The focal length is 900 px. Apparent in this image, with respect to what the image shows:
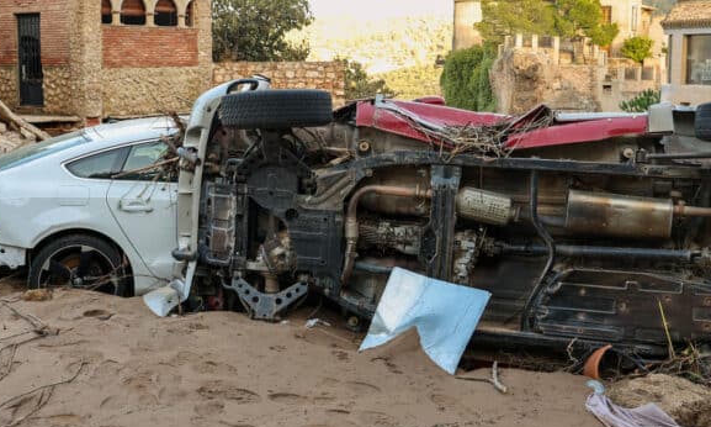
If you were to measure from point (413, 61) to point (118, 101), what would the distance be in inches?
2181

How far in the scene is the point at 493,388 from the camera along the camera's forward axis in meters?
5.83

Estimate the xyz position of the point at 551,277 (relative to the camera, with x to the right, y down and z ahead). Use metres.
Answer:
(1.31, 0.42, 6.16)

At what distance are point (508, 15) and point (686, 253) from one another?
5630 cm

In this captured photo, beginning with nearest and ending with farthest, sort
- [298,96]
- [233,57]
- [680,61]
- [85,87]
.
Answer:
[298,96]
[85,87]
[233,57]
[680,61]

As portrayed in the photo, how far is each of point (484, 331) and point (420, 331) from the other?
430mm

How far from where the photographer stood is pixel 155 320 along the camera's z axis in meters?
6.76

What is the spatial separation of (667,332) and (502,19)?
5643cm

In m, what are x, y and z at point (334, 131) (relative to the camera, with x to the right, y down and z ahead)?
(-0.17, -0.64, 7.01)

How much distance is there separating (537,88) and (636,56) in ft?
117

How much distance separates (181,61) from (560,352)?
21102mm

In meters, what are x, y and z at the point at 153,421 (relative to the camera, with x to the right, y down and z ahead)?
(-1.18, 1.21, 5.29)

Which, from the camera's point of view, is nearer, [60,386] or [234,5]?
[60,386]

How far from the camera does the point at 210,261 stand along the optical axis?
697 cm

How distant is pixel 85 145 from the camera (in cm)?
772

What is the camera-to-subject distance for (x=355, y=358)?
6.20 metres

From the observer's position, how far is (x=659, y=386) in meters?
5.58

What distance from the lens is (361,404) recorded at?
555 cm

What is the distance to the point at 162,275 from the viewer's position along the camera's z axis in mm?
7484

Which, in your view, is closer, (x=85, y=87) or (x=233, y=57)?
(x=85, y=87)

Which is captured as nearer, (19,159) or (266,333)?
(266,333)

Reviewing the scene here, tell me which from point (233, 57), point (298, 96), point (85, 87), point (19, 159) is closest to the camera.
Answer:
point (298, 96)

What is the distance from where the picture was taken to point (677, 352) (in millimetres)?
6049
